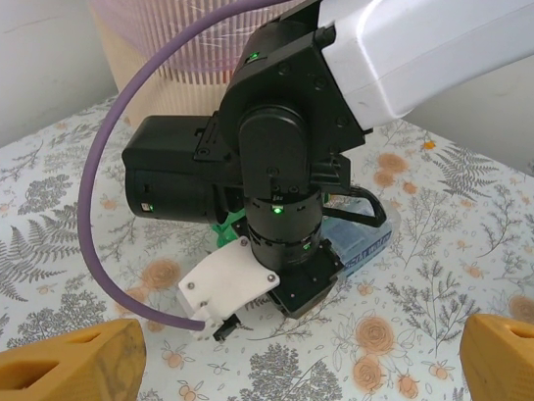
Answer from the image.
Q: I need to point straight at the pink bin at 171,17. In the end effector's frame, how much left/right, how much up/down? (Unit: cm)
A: Left by 9.6 centimetres, up by 6.7 centimetres.
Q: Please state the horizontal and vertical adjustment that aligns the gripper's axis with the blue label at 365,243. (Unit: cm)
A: Right by 7.4 centimetres, down by 16.3 centimetres.
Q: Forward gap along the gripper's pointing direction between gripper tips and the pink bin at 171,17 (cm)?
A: Approx. 24.3 centimetres.
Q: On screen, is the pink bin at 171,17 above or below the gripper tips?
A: Above.
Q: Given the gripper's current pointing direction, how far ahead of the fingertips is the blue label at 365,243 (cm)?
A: Approx. 29.3 centimetres.
